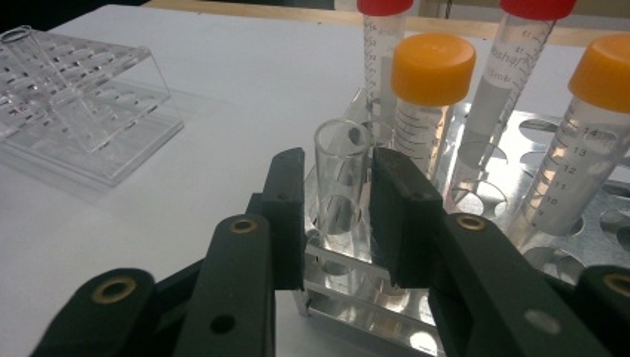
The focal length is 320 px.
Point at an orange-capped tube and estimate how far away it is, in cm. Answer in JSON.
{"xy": [434, 55], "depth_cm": 8.1}
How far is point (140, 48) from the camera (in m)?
0.239
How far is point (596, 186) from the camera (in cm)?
9.2
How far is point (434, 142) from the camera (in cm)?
9.6
